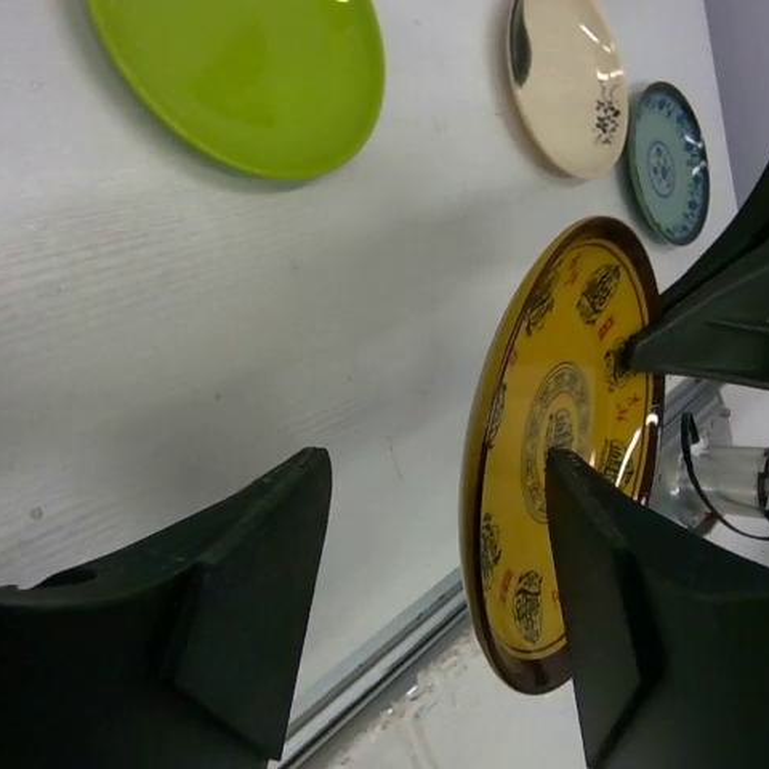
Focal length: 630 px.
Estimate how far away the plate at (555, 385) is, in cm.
18.9
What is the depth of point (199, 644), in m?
0.076
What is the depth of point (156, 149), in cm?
27.3
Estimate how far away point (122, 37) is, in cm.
25.2
